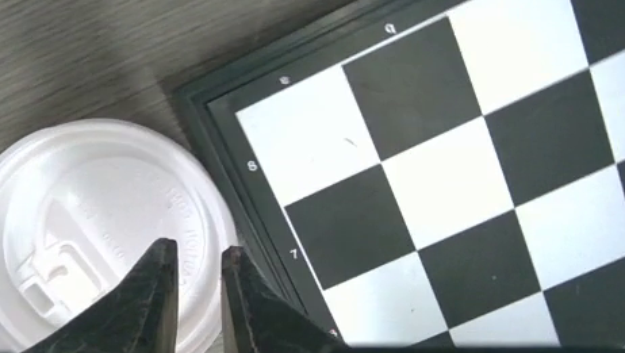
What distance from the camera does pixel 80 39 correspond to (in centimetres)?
18.8

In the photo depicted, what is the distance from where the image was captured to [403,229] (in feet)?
0.68

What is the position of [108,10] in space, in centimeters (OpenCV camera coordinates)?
(-6.7, -5.6, 18.7)

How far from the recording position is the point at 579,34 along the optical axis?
19.9cm

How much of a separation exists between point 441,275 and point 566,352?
7.16 inches

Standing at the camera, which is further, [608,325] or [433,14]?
[608,325]

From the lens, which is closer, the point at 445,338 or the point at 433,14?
the point at 433,14

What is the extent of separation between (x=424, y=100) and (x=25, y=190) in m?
0.13

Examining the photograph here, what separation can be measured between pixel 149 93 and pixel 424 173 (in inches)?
3.81

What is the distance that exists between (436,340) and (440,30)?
0.11 m

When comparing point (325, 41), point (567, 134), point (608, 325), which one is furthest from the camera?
point (608, 325)

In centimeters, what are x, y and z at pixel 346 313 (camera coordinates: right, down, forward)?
(1.2, 4.9, 21.4)

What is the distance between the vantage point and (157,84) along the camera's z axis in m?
0.20

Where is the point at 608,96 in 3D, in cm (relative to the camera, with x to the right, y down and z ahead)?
(9.3, -2.6, 20.7)

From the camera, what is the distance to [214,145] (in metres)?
0.19

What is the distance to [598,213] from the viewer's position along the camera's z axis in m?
0.22

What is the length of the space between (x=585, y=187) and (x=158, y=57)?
151mm

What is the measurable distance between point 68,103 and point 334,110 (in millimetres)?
91

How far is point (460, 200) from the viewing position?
20.9 centimetres

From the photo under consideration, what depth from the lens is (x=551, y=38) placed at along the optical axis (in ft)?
0.65

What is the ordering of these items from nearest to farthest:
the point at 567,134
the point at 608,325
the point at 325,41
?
the point at 325,41, the point at 567,134, the point at 608,325

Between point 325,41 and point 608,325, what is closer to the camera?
point 325,41

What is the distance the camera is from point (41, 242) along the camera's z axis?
186 mm
